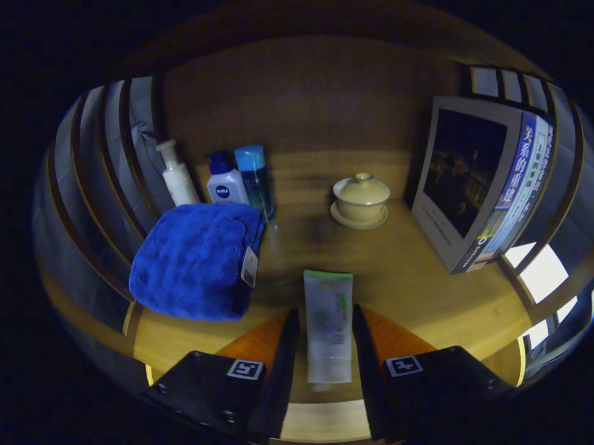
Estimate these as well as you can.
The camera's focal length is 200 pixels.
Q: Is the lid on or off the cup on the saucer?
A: The lid is on.
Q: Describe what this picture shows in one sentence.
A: A gripper with black and orange fingers reaches around a pale tube on a wooden shelf that also holds a blue towel, some bottles, a lidded cup on a saucer and a few books.
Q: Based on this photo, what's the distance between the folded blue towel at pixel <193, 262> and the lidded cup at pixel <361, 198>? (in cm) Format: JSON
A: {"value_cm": 23.6}
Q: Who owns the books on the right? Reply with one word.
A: Unknown
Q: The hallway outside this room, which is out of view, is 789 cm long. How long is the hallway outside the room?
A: 789 cm
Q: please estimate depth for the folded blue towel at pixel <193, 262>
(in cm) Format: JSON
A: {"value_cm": 20.4}
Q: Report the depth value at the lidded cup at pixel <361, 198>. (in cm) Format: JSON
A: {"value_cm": 27.1}
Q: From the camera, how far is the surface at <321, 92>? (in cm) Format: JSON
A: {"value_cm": 24.8}
